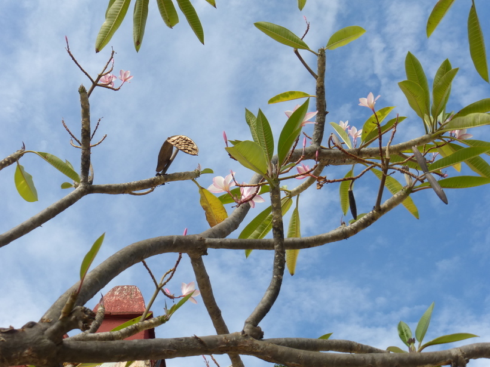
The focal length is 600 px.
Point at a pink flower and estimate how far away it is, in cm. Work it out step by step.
Position in the image: (306, 116)
Edges: (284, 111), (315, 122)
Span in pixels = sqrt((315 - 284)**2 + (122 - 111)**2) = 33 px
True span ~ 7.6 cm
Depth = focal length * true span / span in pixels = 600 * 7.6 / 33 = 138.2 cm
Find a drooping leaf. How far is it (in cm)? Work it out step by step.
Position in the image: (290, 234)
Edges: (290, 274), (296, 201)
Span in pixels = sqrt((296 - 290)**2 + (274 - 201)**2) = 73 px
True span ~ 23.2 cm
Depth = focal length * true span / span in pixels = 600 * 23.2 / 73 = 190.7 cm
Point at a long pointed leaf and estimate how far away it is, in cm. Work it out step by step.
Position in the image: (281, 35)
Edges: (254, 22), (310, 50)
Span in pixels = sqrt((310 - 254)**2 + (50 - 22)**2) = 63 px
True span ~ 18.3 cm
Depth = focal length * true span / span in pixels = 600 * 18.3 / 63 = 174.3 cm
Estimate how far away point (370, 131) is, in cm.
182.9
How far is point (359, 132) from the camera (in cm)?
184.0
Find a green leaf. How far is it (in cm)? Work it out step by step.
Position in the image: (477, 44)
Edges: (473, 2), (487, 82)
Span in pixels = sqrt((487 - 473)**2 + (82 - 2)**2) = 81 px
True span ~ 19.8 cm
Depth = focal length * true span / span in pixels = 600 * 19.8 / 81 = 146.7 cm
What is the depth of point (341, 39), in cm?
183.5
